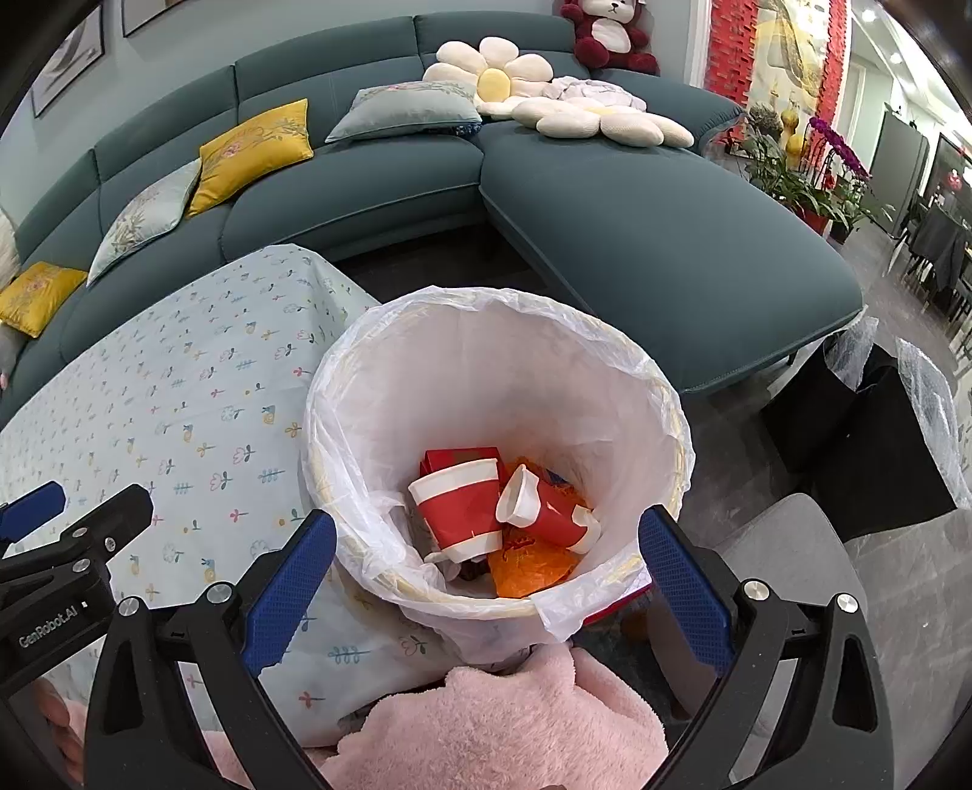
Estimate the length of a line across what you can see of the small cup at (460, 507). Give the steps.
Actual size ≈ 8.7 cm
Edges: (451, 466), (471, 558)
Size in pixels = √((471 - 451)² + (558 - 466)²) = 94 px
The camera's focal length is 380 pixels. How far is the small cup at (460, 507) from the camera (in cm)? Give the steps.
Depth = focal length · actual size / size in pixels = 380 · 8.7 / 94 = 35.2 cm
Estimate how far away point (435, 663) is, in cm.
19.8
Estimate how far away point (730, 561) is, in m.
0.343
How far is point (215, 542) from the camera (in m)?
0.206
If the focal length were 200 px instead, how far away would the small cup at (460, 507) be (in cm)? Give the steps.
Depth = focal length · actual size / size in pixels = 200 · 8.7 / 94 = 18.5 cm
